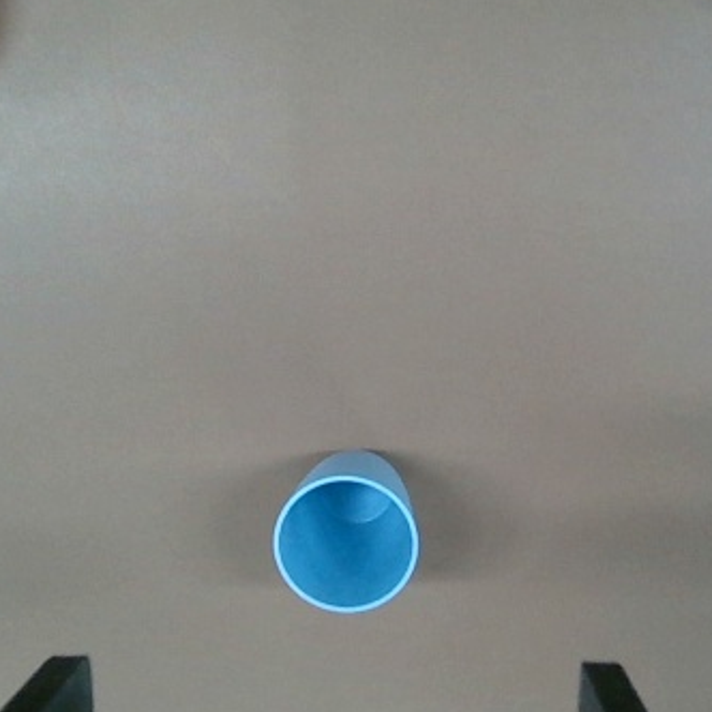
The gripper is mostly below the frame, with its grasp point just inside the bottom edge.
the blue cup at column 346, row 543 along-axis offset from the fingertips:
13.9 inches
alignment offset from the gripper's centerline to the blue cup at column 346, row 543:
left 0.7 inches, then down 3.3 inches
